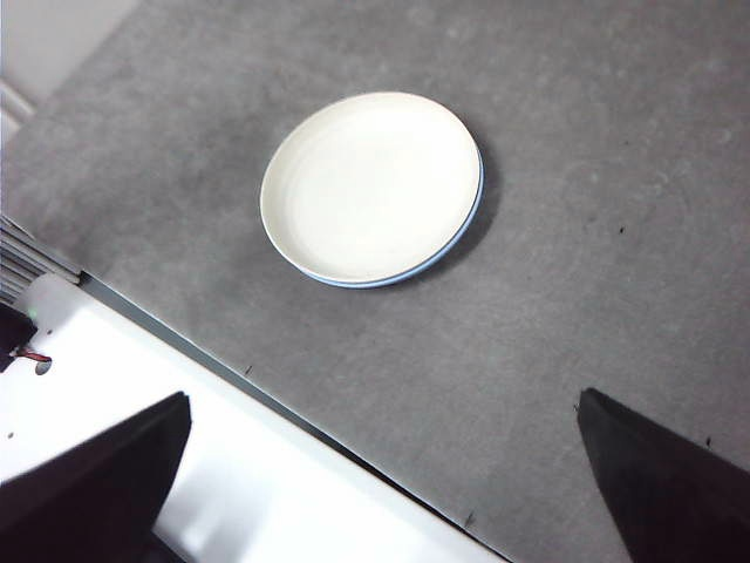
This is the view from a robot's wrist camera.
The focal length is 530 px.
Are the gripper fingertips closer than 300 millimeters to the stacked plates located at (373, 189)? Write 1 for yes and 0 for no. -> 0
